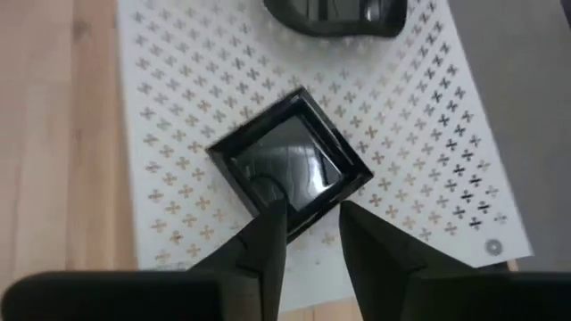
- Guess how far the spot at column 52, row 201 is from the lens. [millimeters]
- 279 mm
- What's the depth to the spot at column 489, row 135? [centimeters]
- 17.6 cm
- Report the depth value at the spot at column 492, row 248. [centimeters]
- 16.2 cm
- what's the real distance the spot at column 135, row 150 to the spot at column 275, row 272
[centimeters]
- 12.1 cm
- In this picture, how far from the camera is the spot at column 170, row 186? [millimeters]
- 156 mm
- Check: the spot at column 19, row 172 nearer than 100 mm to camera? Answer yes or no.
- No
